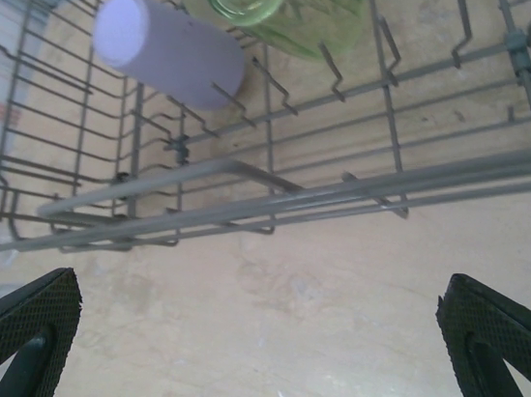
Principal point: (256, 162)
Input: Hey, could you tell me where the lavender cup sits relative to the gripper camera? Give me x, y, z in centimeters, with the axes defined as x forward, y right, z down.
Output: (30.2, -7.0, -9.0)
